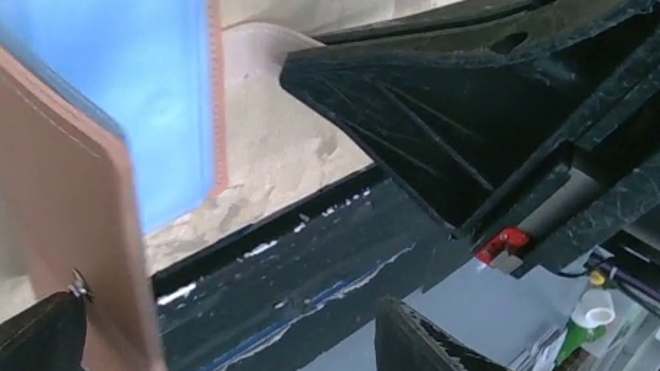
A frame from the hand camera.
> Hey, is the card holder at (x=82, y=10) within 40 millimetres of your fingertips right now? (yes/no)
no
